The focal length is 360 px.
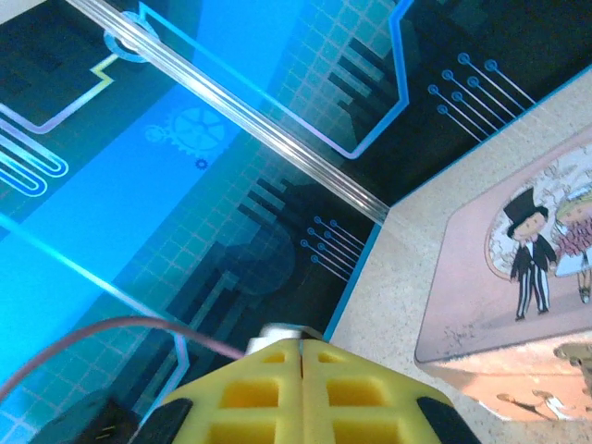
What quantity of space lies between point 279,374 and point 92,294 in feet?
2.255

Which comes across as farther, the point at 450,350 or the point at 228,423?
the point at 450,350

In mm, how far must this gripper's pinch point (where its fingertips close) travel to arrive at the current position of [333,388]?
23

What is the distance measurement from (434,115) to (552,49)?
204 mm

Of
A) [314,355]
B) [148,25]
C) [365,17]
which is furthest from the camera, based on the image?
[148,25]

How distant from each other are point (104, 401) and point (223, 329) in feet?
1.719

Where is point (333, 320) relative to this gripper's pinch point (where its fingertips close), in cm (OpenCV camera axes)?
(7.7, 17.1, 69.4)

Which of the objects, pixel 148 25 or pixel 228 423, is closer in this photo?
pixel 228 423

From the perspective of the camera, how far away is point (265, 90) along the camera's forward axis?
32.87 inches

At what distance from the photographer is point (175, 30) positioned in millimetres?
825

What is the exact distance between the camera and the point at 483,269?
0.274m

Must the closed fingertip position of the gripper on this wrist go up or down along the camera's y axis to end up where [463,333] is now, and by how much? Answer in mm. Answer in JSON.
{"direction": "down", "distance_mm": 40}

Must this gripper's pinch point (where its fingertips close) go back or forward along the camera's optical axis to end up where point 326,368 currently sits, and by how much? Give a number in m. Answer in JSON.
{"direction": "back", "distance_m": 0.019}

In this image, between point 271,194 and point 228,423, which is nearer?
point 228,423

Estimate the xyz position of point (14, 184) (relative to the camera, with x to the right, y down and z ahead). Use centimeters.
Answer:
(-52.1, -7.6, 65.9)

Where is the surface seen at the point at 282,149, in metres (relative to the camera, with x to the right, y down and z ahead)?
(-0.036, -0.188, 0.893)

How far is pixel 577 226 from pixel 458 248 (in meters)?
0.111

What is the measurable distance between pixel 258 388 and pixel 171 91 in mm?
909

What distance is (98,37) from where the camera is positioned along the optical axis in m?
0.832

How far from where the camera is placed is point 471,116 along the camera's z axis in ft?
2.142

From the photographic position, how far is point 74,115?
0.747m

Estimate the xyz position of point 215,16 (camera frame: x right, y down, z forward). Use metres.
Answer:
(-0.171, -0.435, 0.746)

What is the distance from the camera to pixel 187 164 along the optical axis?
80.7 cm

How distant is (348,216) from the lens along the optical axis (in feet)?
3.005

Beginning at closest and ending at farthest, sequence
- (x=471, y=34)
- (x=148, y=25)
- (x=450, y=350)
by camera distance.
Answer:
(x=450, y=350), (x=471, y=34), (x=148, y=25)

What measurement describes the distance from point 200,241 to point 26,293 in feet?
1.011

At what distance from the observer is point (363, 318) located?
2.065ft
